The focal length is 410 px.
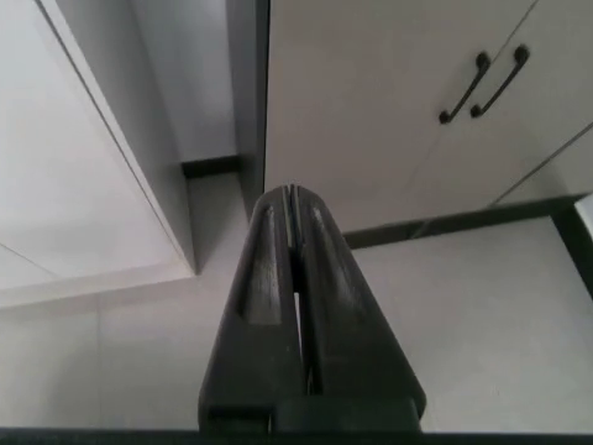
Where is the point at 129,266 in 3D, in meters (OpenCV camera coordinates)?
(-0.382, 0.099, 0.890)

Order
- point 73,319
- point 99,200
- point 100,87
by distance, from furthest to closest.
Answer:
point 73,319 → point 99,200 → point 100,87

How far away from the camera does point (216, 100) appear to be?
0.922 m

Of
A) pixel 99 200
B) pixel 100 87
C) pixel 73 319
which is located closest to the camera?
pixel 100 87

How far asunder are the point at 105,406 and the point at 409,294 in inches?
33.15

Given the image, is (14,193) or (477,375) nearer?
(14,193)

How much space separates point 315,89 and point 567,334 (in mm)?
1106

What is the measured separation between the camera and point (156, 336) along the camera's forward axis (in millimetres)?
1018

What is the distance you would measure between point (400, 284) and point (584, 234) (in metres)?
0.577

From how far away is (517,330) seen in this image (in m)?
1.174

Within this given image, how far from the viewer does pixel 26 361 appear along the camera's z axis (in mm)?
946

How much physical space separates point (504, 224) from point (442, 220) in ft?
0.918

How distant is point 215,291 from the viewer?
1.077 meters

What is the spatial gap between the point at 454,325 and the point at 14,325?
3.800ft

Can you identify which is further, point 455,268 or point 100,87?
point 455,268

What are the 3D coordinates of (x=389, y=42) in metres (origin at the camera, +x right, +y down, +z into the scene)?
(0.105, -0.205, 0.470)

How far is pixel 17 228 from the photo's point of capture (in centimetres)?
63.0

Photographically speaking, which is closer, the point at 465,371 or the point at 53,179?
the point at 53,179

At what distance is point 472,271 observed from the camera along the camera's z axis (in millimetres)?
1208

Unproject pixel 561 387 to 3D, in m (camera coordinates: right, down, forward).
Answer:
(0.703, 0.441, 1.144)

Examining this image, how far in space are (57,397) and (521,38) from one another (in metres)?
1.159

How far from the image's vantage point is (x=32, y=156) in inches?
18.91

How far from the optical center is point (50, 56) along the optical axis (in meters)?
0.362
